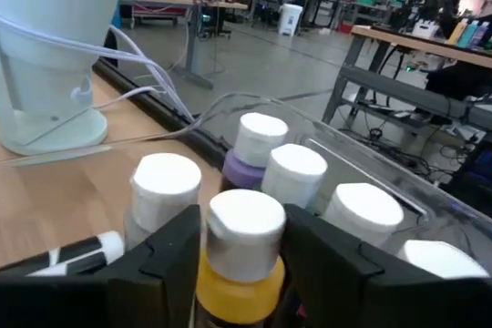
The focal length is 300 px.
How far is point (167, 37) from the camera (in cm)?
392.1
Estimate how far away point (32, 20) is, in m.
0.207
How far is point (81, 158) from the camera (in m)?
0.288
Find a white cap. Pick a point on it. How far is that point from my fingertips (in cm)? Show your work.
Where the fingertips would meet: pixel (240, 216), depth ≈ 10.9 cm
White cap: pixel (263, 128), depth ≈ 16.2 cm
Ahead = object depth − fingertip depth = 16.2 − 10.9 = 5.3 cm
Right of the fingertips ≈ 1.8 cm
Down from the fingertips ≈ -3.9 cm
Straight-line distance = √(ahead² + right² + down²) = √(5.3² + 1.8² + (-3.9)²) = 6.8 cm
